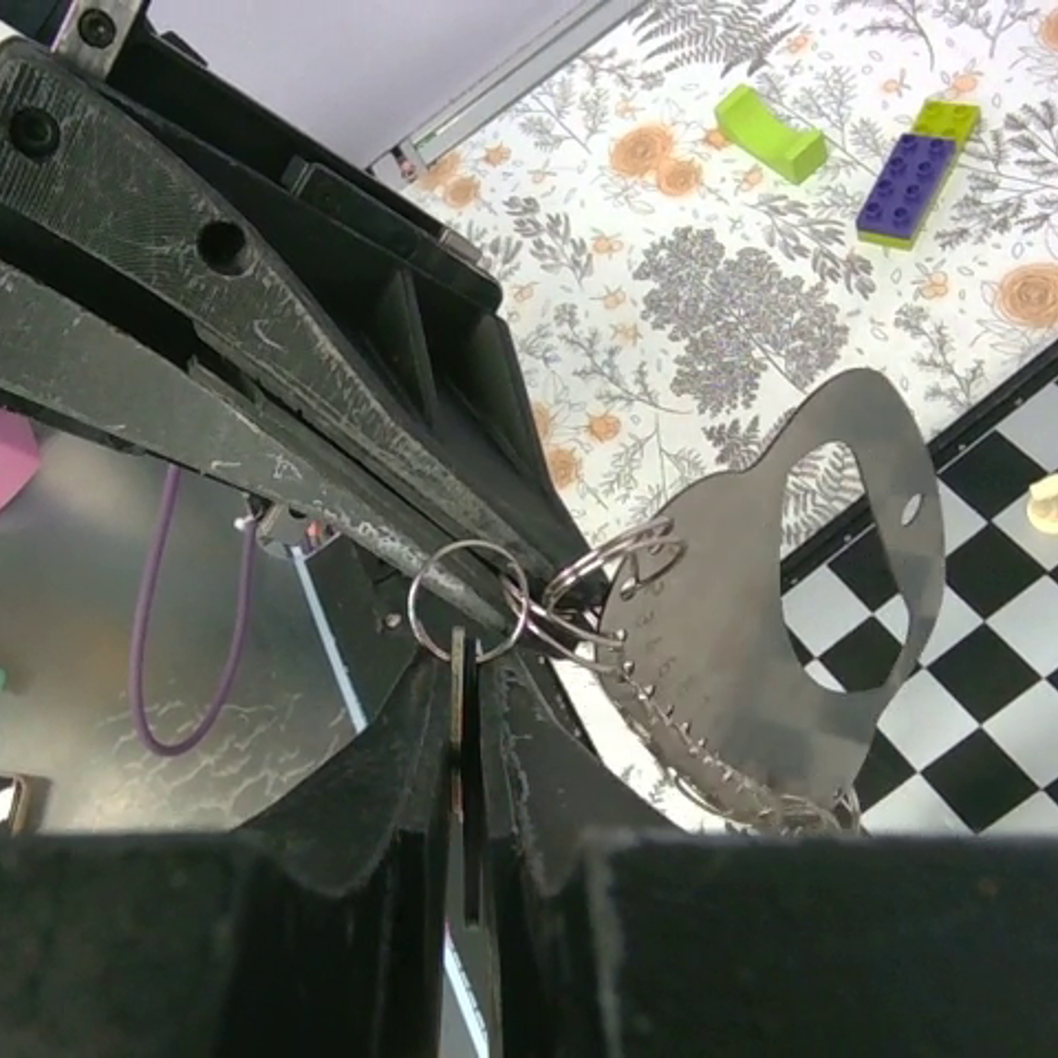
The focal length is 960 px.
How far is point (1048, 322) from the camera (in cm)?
50.5
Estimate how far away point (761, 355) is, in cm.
57.1
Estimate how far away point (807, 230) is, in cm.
58.5
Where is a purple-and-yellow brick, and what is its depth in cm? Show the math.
Pixel: (920, 164)
Edge pixels: (878, 244), (933, 136)
Size in pixels = √((933 - 878)² + (244 - 136)²) = 121 px
Real size ≈ 7.0 cm
Depth = focal length · real size / size in pixels = 960 · 7.0 / 121 = 55.5 cm
